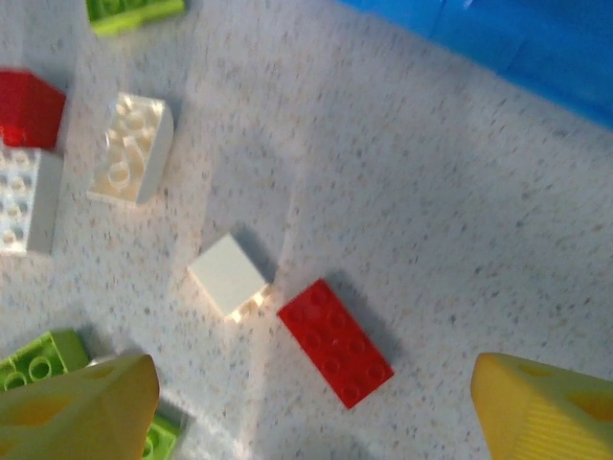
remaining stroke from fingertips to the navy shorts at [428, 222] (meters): not in this picture
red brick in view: yep
